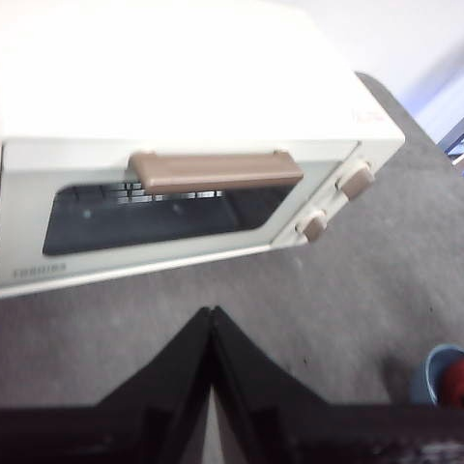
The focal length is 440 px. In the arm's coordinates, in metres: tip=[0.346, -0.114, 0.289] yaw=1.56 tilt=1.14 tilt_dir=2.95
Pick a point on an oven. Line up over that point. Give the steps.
Oven: at (156, 87)
Spot straight below the gripper: below the image
Gap right in the image ≈ -0.018 m
Gap up in the image ≈ 0.225 m
Image right, in the arm's axes = (cos(yaw), sin(yaw)) = (cos(1.56), sin(1.56)) = (0.011, 1.000)
Image up, in the arm's axes = (-sin(yaw), cos(yaw)) = (-1.000, 0.011)
Move = gap right × image right + gap up × image up = -0.018 × (0.011, 1.000) + 0.225 × (-1.000, 0.011) = (-0.225, -0.016) m
New position = tip + move = (0.346, -0.114) + (-0.225, -0.016) = (0.121, -0.130) m
Distance to move = √((-0.225)² + (-0.016)²) = 0.226 m
Already lined up (within 0.02 m)? 0.226 ≥ 0.02, so no
